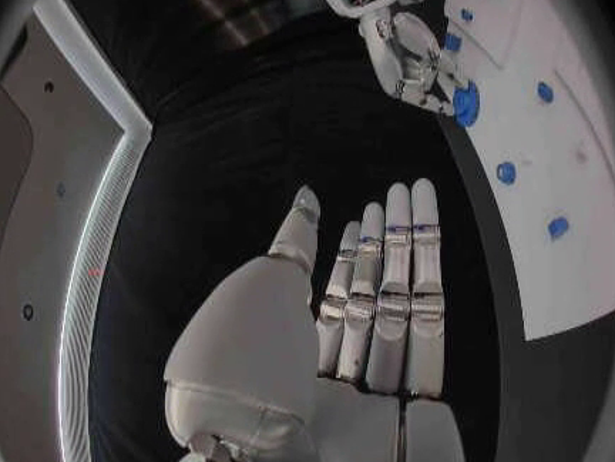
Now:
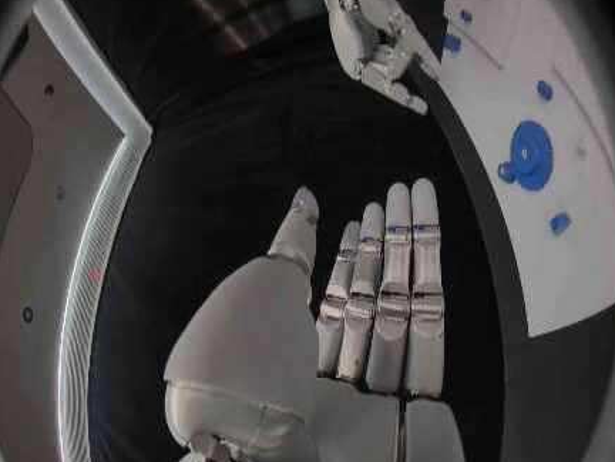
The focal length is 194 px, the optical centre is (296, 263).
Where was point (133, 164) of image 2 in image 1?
[132, 161]
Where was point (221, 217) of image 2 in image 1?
[221, 215]
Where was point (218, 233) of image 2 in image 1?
[218, 231]
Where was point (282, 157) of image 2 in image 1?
[282, 155]
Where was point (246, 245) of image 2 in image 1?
[246, 244]
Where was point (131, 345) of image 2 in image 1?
[131, 343]
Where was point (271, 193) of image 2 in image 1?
[270, 191]
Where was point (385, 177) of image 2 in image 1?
[384, 177]
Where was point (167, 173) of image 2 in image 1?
[166, 170]
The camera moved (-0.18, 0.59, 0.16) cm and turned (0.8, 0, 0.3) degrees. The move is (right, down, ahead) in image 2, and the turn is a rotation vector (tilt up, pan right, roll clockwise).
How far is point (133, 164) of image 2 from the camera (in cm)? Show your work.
In image 1: (132, 161)
Lens distortion: too large to triangulate
Depth by eye ≈ 115.2 cm
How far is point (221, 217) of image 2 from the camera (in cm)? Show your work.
In image 1: (221, 215)
Lens distortion: too large to triangulate
Depth by eye ≈ 83.4 cm
